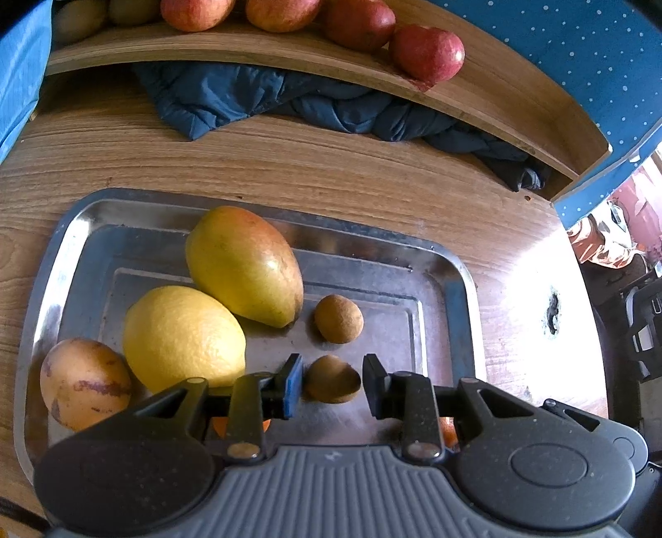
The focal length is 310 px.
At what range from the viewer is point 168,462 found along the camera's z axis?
47 millimetres

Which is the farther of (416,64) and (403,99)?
(403,99)

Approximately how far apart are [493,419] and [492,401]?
0.046 feet

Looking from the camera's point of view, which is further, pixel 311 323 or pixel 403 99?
pixel 403 99

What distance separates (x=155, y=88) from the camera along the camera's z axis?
7.72 inches

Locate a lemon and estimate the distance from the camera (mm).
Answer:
(184, 335), 114 mm

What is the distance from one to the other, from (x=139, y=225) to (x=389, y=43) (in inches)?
10.34

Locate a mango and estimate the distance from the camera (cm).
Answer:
(244, 265), 13.8 cm

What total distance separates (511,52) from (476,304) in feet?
1.058

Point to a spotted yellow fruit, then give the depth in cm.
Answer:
(84, 382), 9.8 cm

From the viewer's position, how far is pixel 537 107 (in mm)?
314

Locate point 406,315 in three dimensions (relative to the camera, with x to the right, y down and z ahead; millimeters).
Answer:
(51, 21, 210)

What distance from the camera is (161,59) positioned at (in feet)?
0.551

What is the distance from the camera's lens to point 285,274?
153mm

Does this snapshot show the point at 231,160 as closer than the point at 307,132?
Yes

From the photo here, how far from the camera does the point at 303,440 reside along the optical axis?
0.521 feet

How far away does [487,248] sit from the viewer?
0.268m

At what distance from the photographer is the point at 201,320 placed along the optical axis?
120 mm

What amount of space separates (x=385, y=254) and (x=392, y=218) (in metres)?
0.043

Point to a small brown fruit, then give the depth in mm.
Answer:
[338,318], 171 mm

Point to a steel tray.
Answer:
(62, 257)

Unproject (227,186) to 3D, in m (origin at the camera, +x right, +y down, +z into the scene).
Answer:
(-0.078, -0.073, 0.207)
